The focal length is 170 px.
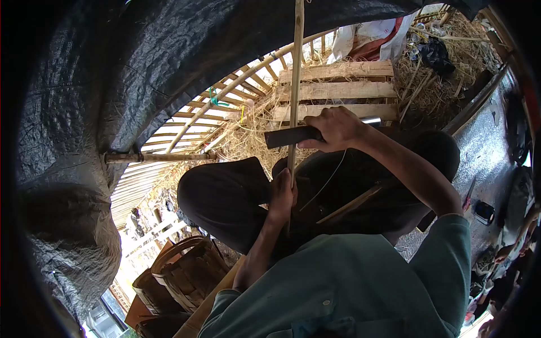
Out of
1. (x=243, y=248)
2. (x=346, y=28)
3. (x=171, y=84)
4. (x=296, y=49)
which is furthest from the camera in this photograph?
(x=346, y=28)

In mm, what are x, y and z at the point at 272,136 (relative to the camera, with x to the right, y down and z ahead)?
(-17, -60, 326)

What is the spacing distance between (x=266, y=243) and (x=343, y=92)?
713mm

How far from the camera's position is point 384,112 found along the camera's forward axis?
622 millimetres

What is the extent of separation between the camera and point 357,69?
67.5 centimetres

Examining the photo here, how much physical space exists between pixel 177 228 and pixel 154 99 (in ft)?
5.365

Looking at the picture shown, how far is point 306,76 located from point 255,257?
828 mm

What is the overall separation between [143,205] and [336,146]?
9.219 feet

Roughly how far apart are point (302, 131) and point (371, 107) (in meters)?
0.510

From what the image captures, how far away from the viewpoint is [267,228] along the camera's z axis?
350 millimetres

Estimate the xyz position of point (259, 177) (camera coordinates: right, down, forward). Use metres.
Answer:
(-0.071, 0.032, 0.534)

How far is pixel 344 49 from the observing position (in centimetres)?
80.1

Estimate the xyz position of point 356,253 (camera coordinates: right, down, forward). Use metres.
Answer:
(0.136, 0.155, 0.265)

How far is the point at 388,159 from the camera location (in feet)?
0.897

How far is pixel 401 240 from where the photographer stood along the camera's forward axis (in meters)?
0.477

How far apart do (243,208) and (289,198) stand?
10.9cm

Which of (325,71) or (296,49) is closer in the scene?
(296,49)

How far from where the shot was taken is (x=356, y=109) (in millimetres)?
687

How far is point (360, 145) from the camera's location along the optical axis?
0.982 feet

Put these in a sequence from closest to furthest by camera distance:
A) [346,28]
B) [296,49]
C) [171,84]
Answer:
[296,49], [171,84], [346,28]

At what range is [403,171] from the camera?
256 millimetres

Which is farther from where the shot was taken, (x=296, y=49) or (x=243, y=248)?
(x=243, y=248)

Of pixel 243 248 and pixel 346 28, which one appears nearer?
pixel 243 248
